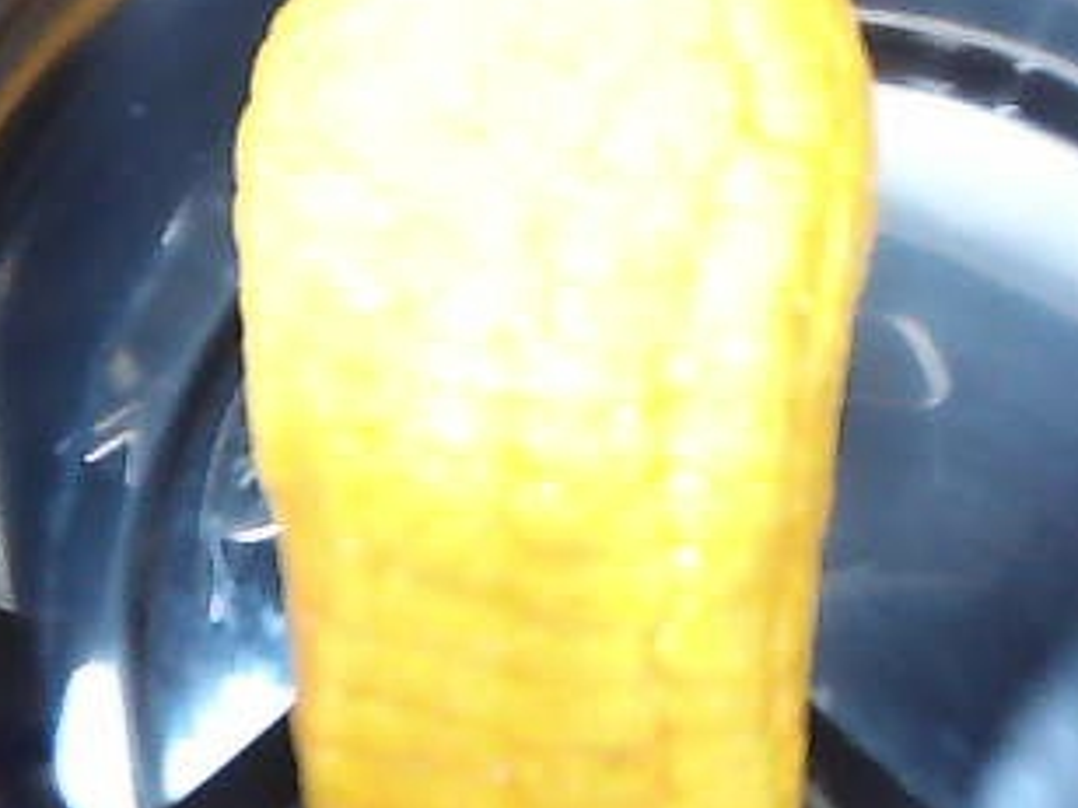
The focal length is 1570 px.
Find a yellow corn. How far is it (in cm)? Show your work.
Location: (561, 536)
Endpoints: (281, 542), (824, 542)
Size in pixels = 824 - 281 = 543 px
Physical size ≈ 3.4 cm
Depth = focal length × physical size / size in pixels = 1570 × 3.4 / 543 = 9.8 cm
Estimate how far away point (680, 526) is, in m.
0.09
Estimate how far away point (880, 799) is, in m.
0.11
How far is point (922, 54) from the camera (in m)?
0.17
